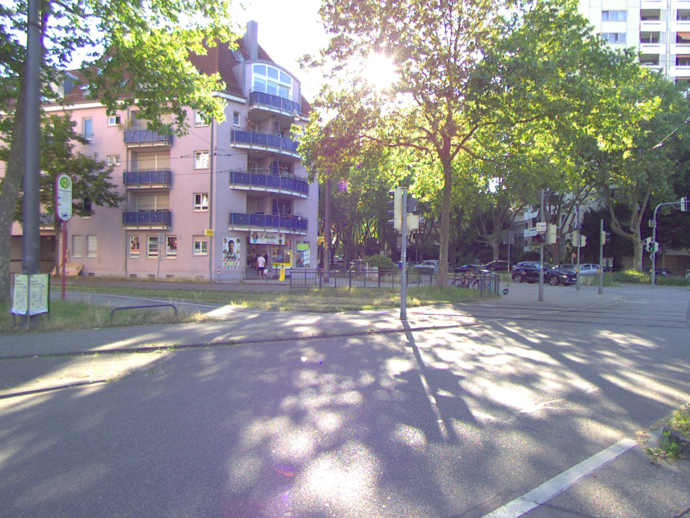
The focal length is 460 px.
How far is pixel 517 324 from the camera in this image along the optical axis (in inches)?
452

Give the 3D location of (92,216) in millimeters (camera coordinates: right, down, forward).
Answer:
(-18325, -2940, 32760)

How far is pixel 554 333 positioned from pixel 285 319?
20.5 ft

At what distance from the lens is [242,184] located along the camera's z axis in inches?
1236

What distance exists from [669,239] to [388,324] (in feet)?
189

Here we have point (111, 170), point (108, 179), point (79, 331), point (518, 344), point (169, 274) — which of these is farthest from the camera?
point (111, 170)

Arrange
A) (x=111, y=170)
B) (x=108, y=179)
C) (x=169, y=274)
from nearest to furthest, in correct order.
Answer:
1. (x=169, y=274)
2. (x=108, y=179)
3. (x=111, y=170)

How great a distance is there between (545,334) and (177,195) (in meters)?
26.9

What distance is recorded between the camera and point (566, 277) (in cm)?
3037

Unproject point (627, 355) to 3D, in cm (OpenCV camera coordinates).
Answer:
(471, 155, 776)

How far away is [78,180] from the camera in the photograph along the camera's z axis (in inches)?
1170

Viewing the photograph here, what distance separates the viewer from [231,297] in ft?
55.8

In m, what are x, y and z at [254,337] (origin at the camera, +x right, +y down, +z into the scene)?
(-1.78, 1.47, 8.97)

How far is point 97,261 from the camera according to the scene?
3267cm

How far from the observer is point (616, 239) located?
172 ft

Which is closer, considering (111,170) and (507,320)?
(507,320)

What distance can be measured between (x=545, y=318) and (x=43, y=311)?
12643 millimetres

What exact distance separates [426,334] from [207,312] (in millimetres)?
5997

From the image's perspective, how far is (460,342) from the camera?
28.7ft

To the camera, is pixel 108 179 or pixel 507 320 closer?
pixel 507 320

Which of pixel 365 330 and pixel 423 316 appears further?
pixel 423 316

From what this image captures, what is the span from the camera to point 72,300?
506 inches

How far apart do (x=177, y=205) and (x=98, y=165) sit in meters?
5.46
